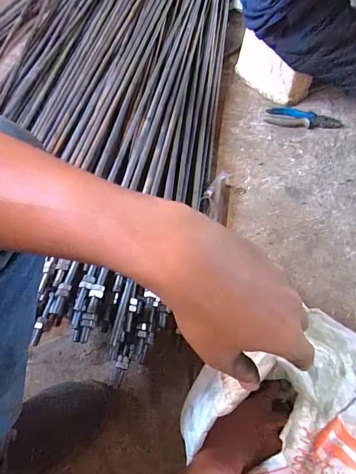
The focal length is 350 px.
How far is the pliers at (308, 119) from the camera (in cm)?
83.6
